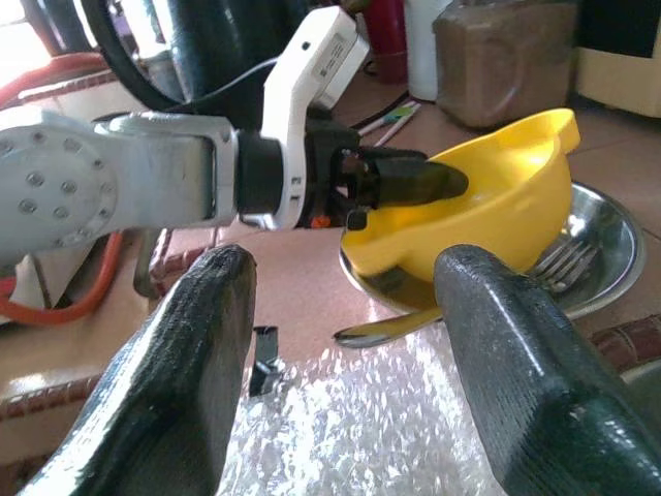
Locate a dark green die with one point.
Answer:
I can't find the dark green die in this picture.
Estimate how far from the lens the fork is.
Answer:
I'd say 23.9 centimeters.
